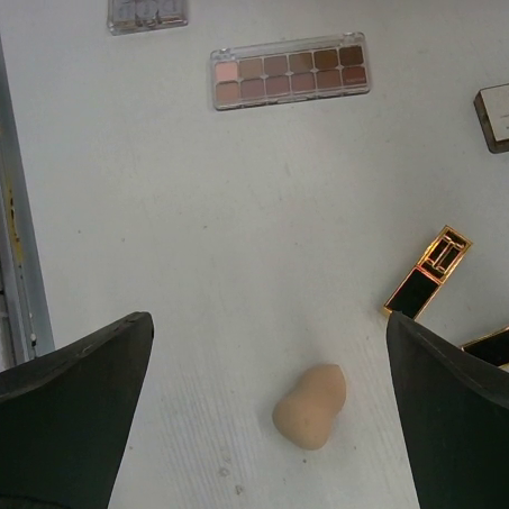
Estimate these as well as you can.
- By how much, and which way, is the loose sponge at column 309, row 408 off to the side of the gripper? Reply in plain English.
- The left-right offset of the loose sponge at column 309, row 408 with respect to the end effector is 20 mm right.
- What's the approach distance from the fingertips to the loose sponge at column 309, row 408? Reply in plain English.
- The forward distance from the fingertips along the approach axis to the loose sponge at column 309, row 408 is 27 mm.
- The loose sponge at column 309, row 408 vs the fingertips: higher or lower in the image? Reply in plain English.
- The loose sponge at column 309, row 408 is lower in the image.
